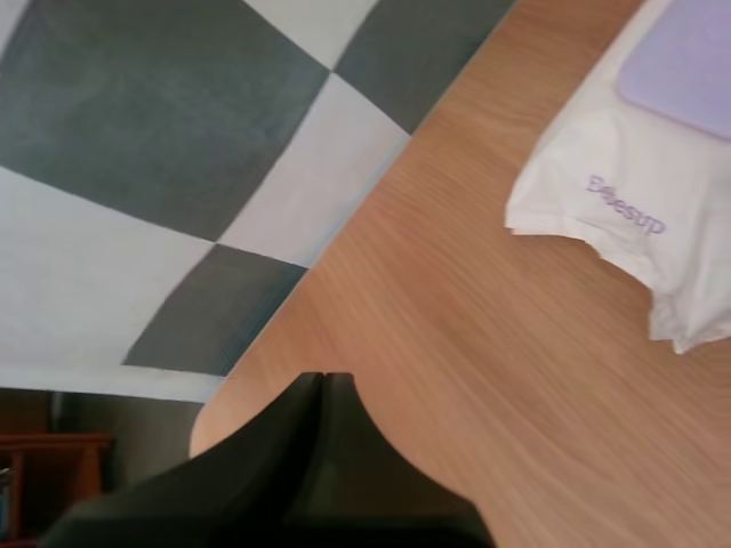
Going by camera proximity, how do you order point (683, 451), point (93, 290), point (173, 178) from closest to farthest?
1. point (683, 451)
2. point (173, 178)
3. point (93, 290)

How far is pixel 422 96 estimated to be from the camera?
346 millimetres

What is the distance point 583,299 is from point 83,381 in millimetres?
409

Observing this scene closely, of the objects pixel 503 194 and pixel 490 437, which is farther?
pixel 503 194

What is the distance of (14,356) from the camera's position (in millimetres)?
338

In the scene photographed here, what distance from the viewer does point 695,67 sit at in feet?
0.54

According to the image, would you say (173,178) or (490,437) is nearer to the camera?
(490,437)

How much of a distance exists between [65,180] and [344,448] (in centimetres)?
27.5

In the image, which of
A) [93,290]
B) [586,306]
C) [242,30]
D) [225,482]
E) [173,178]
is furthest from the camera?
[93,290]

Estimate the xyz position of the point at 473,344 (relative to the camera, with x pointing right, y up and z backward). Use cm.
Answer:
(6.3, -4.5, -28.2)

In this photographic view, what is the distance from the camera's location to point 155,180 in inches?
11.51

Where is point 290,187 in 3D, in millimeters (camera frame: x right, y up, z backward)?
(-64, 66, -344)

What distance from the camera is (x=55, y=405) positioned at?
280.9cm

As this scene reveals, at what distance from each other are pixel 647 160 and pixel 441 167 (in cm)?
17.3

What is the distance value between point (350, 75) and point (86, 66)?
6.31 inches

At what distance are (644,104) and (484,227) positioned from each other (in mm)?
131

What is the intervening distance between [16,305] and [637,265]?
0.38 m

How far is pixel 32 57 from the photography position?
0.23 meters

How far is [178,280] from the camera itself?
1.167 feet

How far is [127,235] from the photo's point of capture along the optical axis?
1.010ft

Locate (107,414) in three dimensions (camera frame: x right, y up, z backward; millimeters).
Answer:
(-1406, -751, -2328)

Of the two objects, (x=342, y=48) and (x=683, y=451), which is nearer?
(x=683, y=451)

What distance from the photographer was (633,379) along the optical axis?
221 millimetres
